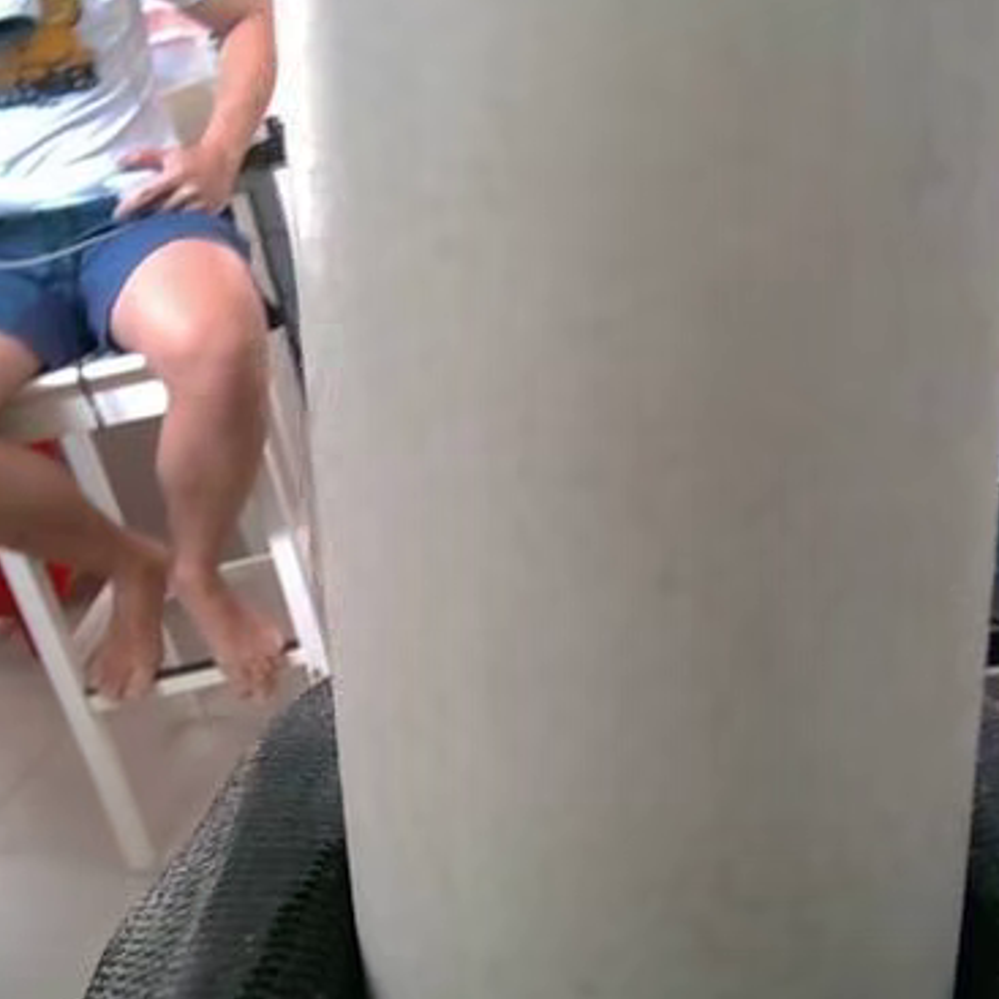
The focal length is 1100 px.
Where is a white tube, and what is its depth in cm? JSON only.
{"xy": [768, 483], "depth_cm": 5.2}
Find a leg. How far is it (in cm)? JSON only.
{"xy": [205, 366], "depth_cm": 115.6}
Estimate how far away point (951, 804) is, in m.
0.058
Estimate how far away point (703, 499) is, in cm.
5.1
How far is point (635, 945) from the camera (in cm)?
5.4
